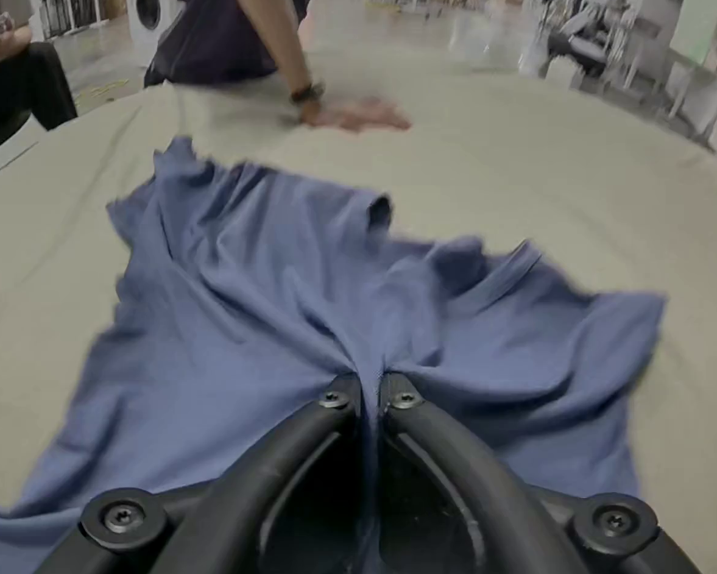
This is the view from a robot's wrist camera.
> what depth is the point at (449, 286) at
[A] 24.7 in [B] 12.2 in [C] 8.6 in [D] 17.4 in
C
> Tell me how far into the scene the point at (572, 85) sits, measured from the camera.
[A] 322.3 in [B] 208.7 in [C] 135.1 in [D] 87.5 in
D
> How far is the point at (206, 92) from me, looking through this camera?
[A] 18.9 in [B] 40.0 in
A
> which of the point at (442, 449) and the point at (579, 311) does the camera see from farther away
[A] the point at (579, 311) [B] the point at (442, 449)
A
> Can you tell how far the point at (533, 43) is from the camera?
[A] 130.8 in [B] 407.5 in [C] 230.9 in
A
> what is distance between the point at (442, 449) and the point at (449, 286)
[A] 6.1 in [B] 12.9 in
A
